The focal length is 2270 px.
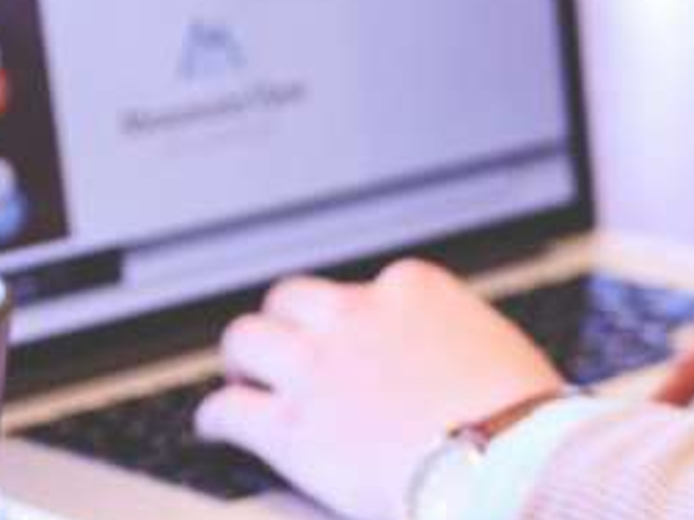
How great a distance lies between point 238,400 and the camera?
0.84 m

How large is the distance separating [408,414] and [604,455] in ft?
0.34

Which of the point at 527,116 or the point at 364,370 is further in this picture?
the point at 527,116

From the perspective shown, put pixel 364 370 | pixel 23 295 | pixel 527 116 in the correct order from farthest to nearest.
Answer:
pixel 527 116
pixel 23 295
pixel 364 370

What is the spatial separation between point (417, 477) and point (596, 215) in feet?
1.42

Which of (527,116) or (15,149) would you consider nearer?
(15,149)

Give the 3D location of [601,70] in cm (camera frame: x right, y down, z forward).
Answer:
(17, -13, 156)

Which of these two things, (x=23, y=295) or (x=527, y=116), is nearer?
(x=23, y=295)

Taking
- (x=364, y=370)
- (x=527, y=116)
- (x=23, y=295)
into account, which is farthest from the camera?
(x=527, y=116)

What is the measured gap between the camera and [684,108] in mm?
1457

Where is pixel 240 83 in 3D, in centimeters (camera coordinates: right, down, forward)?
(-5, -8, 102)

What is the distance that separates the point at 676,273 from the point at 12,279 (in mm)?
335

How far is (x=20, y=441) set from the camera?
2.92 feet

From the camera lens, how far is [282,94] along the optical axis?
104 centimetres

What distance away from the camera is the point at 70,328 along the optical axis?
0.97 meters

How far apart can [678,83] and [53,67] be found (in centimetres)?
65

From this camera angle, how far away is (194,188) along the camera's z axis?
1.01 metres

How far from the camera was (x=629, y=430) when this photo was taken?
0.71 metres

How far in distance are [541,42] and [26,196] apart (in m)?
0.30

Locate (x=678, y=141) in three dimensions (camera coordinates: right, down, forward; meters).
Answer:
(0.20, -0.07, 1.38)

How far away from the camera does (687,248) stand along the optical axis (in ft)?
3.76

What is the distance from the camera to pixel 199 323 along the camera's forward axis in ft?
3.29

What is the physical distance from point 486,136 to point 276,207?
0.13m
